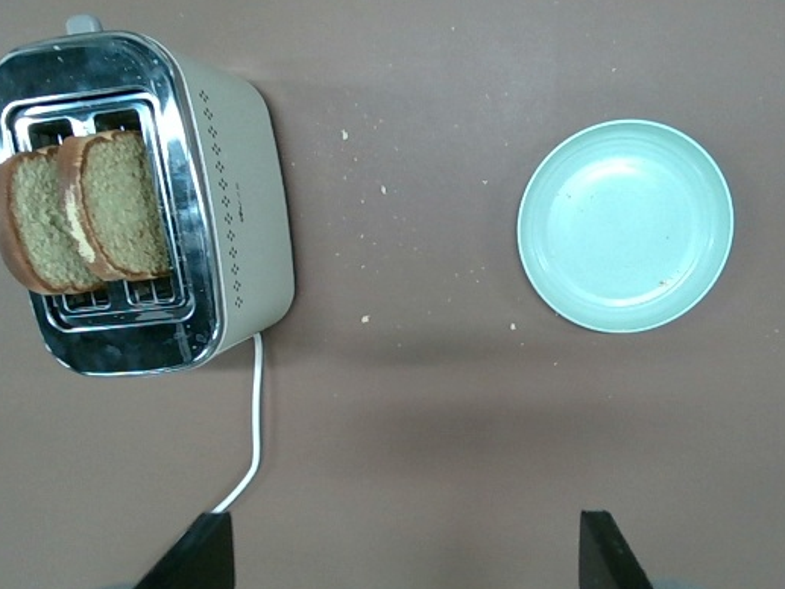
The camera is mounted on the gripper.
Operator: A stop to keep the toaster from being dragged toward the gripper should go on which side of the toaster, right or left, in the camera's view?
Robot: Right
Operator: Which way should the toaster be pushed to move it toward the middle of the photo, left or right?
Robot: Right
